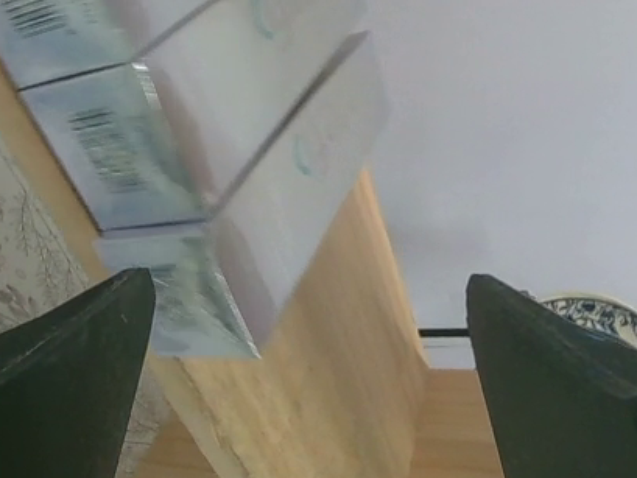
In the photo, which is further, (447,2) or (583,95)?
(583,95)

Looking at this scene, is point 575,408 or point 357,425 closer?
point 575,408

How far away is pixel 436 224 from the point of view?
76.4cm

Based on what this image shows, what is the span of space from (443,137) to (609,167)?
172 mm

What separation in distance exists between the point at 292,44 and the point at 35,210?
0.275 m

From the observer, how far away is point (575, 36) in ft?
1.615

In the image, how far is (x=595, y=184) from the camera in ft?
2.119

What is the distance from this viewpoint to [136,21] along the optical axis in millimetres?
133

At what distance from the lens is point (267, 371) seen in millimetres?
249

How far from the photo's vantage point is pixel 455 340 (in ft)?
2.645

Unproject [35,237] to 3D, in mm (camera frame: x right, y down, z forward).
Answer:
(-188, -1, 403)

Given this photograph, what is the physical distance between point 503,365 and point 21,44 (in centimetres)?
12.7

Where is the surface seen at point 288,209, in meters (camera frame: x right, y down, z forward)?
(-0.009, -0.009, 0.193)

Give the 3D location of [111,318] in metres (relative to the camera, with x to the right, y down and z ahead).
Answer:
(-0.042, 0.016, 0.123)

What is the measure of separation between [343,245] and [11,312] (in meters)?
0.219

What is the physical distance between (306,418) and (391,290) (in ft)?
0.448

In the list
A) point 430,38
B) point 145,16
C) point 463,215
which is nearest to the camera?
point 145,16

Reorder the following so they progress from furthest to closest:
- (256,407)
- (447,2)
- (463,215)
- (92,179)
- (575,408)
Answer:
(463,215) > (447,2) > (256,407) > (92,179) > (575,408)

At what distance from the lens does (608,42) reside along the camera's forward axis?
492 millimetres

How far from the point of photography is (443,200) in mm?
716

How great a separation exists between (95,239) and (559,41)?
452mm

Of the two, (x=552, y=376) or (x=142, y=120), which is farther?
(x=142, y=120)

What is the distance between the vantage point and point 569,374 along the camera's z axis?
0.091m
